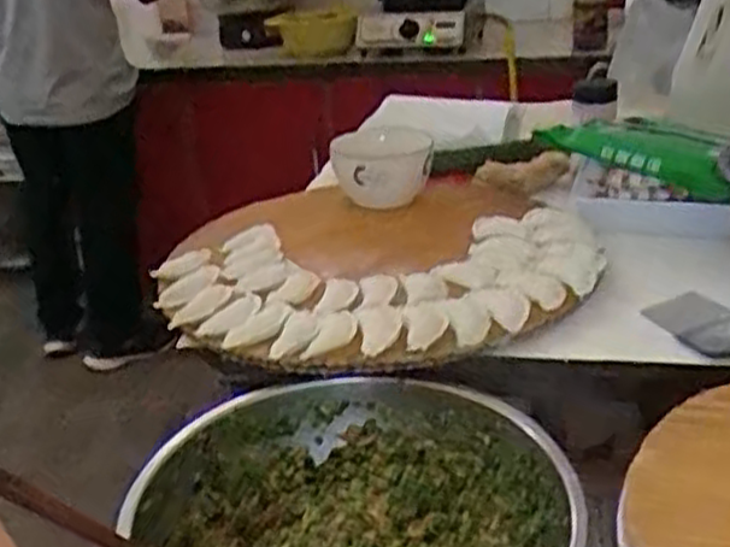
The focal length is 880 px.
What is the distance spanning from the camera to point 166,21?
8.169 ft

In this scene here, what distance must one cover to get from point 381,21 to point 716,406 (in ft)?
5.410

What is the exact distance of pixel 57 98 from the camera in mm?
2017

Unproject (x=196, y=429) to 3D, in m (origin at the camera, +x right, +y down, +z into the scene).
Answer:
(-0.128, 0.119, 0.676)

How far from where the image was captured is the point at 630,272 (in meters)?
0.839

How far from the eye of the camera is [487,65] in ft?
6.358

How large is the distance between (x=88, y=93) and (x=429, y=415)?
1.552 metres

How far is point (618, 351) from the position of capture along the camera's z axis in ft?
2.364

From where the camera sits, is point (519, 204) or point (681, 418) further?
point (519, 204)

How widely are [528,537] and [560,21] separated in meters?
1.559

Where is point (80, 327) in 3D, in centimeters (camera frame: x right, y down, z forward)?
(-79.8, 15.0, 248.0)

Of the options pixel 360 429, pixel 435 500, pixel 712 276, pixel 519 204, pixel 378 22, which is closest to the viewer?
pixel 435 500

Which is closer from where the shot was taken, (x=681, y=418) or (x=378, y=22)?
(x=681, y=418)

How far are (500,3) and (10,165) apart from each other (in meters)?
1.410

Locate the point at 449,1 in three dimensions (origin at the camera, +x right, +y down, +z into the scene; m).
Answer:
(0.212, -0.676, 2.195)

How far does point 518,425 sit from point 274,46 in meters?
1.805

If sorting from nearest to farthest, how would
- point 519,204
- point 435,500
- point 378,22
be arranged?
point 435,500, point 519,204, point 378,22

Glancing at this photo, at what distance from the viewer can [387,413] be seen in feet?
2.436

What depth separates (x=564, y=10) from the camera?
193.5cm

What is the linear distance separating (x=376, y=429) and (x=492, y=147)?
0.535 m

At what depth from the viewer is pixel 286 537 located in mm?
645

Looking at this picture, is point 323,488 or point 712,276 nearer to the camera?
point 323,488

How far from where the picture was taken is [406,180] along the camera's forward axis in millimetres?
1038
